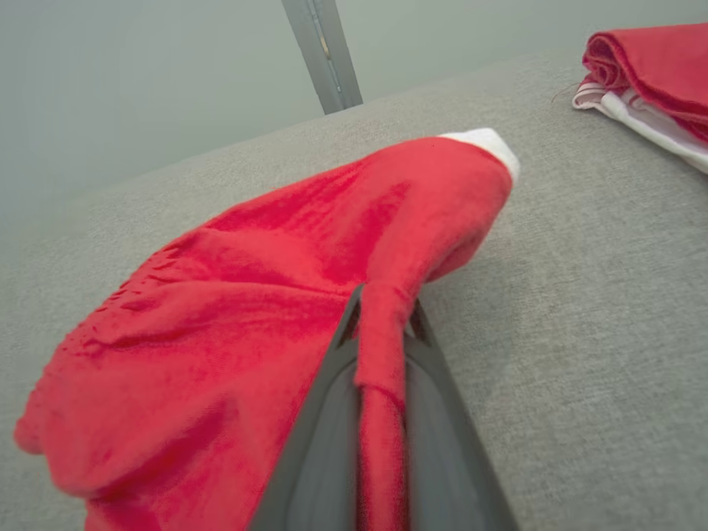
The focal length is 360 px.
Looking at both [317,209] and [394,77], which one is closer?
[317,209]

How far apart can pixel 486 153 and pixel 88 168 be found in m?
0.84

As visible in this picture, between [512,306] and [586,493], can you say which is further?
[512,306]

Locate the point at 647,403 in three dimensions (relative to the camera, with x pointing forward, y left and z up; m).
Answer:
(0.117, -0.101, -0.047)

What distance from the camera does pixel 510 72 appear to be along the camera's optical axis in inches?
12.00

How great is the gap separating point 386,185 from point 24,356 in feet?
0.85

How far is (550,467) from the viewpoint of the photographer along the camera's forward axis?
0.11 meters

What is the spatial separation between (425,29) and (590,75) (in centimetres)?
42.8

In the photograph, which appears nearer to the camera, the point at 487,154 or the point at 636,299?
the point at 487,154

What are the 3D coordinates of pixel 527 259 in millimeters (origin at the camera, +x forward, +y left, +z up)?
(165, -81, 3)

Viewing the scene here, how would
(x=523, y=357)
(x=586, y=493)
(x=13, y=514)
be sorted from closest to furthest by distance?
(x=586, y=493) < (x=523, y=357) < (x=13, y=514)

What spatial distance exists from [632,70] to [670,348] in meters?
0.16

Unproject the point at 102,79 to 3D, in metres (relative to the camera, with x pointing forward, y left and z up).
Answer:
(0.603, 0.417, 0.310)

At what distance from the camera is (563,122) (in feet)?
0.74

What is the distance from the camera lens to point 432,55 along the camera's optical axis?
1.985ft

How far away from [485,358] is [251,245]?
0.10 metres

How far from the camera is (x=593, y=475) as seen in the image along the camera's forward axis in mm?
110

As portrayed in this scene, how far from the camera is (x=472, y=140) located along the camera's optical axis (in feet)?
0.38

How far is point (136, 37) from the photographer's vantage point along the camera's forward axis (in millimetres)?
563

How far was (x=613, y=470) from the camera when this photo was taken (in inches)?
4.28

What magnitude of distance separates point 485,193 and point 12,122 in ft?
2.88

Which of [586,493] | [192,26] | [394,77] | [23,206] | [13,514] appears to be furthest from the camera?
[23,206]

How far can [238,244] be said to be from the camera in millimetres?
136
